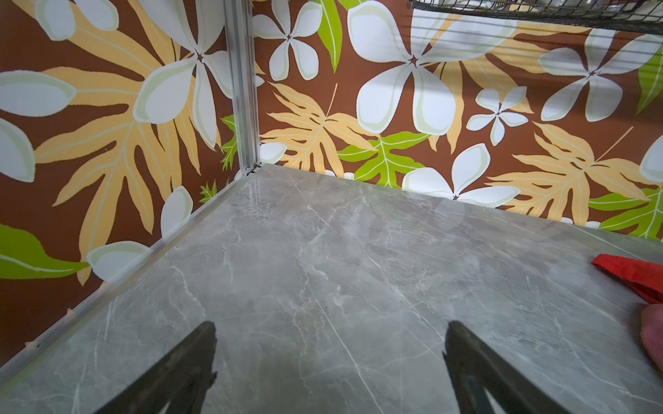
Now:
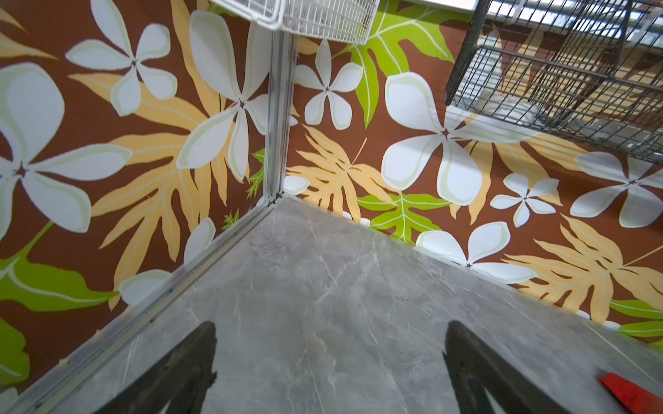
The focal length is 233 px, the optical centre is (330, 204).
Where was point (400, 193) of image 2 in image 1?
[379, 136]
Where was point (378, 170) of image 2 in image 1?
[354, 116]
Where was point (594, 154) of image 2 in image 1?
[555, 52]
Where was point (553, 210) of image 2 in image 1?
[526, 120]
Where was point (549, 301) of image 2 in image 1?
[535, 215]
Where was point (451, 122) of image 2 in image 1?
[418, 48]
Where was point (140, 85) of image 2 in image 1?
[72, 7]
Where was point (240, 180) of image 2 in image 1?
[212, 147]
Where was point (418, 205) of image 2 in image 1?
[398, 145]
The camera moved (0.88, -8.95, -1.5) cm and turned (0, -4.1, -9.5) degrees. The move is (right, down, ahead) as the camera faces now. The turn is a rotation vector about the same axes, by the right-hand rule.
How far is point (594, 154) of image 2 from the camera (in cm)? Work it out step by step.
Same point in image 1: (555, 52)
Lens distortion: small, but non-square pixels can throw off triangulation
Depth by eye ≈ 35.3 cm
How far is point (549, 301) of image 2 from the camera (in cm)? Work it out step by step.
Same point in image 1: (535, 215)
Lens distortion: small, but non-square pixels can throw off triangulation
Depth by eye ≈ 47.5 cm
